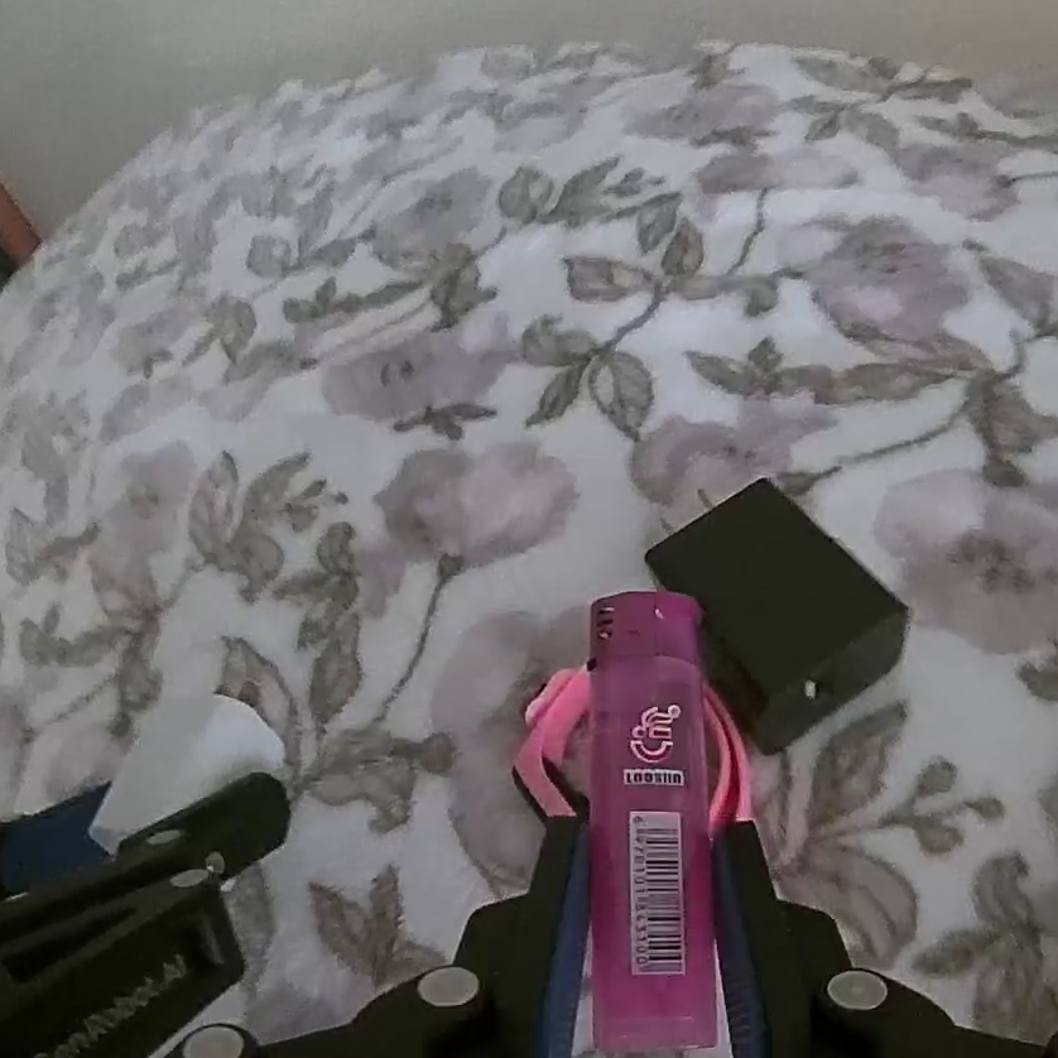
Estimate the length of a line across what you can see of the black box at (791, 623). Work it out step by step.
Actual size ≈ 5.5 cm
Edge pixels: (710, 511), (846, 699)
Size in the image = √((846 − 710)² + (699 − 511)²) = 232 px
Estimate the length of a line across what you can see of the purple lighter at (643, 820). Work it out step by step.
Actual size ≈ 1.8 cm
Edge pixels: (588, 823), (707, 818)
Size in the image = √((707 − 588)² + (823 − 818)²) = 119 px
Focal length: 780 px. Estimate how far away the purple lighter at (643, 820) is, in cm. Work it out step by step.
Depth = focal length × actual size / size in the image = 780 × 1.8 / 119 = 11.8 cm
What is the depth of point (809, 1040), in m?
0.068
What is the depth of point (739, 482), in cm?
21.8
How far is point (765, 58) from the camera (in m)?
0.333
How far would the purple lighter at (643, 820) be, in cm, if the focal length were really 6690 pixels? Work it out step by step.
Depth = focal length × actual size / size in the image = 6690 × 1.8 / 119 = 101.2 cm
